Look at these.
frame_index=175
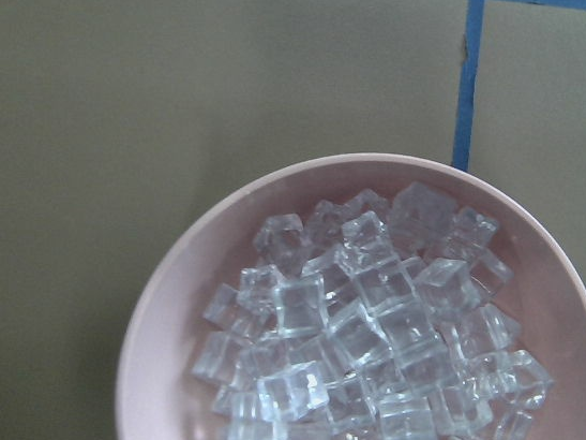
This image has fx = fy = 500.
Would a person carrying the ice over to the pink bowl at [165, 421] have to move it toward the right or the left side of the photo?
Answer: Left.
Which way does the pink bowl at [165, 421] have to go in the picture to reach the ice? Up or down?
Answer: Up.
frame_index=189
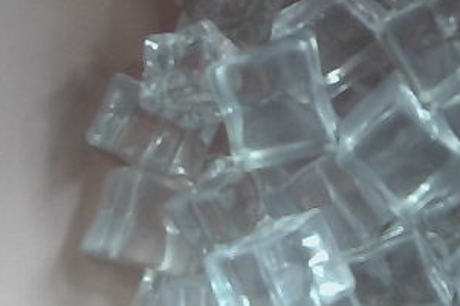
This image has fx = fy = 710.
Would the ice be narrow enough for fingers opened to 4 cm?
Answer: Yes.
